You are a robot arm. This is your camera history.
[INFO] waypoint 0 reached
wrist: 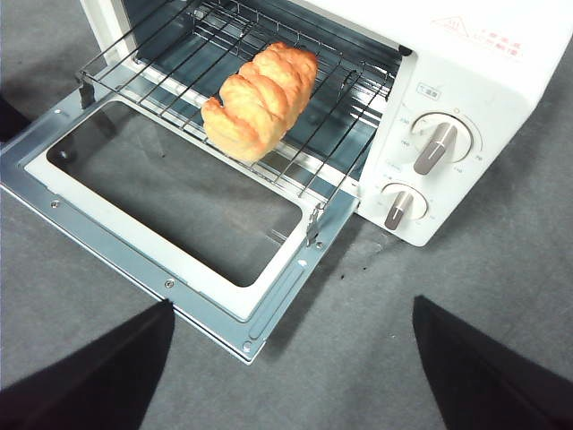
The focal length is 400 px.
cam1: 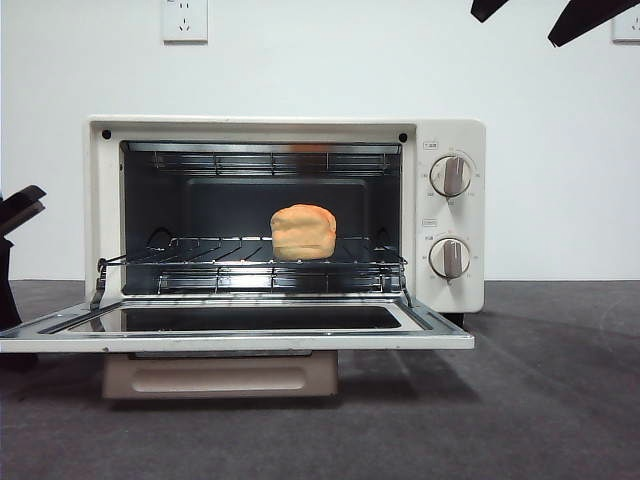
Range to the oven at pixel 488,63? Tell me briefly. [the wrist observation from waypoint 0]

Close to 20cm.

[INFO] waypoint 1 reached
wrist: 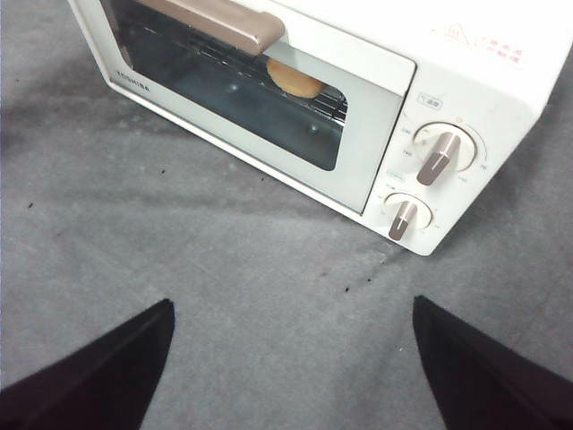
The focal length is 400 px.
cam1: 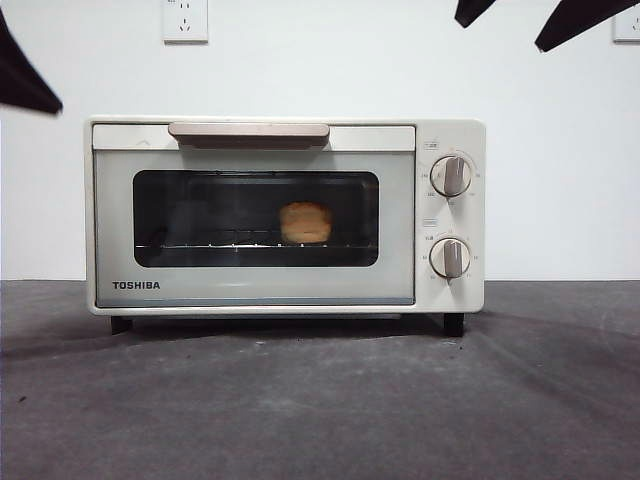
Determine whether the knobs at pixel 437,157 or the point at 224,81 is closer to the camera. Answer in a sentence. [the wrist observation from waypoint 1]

The knobs at pixel 437,157 are closer.

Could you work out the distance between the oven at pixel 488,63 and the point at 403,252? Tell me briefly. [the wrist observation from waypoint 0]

Approximately 21cm.

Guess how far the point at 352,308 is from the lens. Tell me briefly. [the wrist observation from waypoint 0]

Looks like 35cm.

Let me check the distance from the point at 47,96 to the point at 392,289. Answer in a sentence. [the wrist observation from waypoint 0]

I get 42cm.

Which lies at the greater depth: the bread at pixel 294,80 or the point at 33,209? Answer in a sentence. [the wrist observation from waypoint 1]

The farther one is the point at 33,209.

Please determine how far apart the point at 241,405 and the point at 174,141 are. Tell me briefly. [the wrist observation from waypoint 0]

Approximately 27cm.

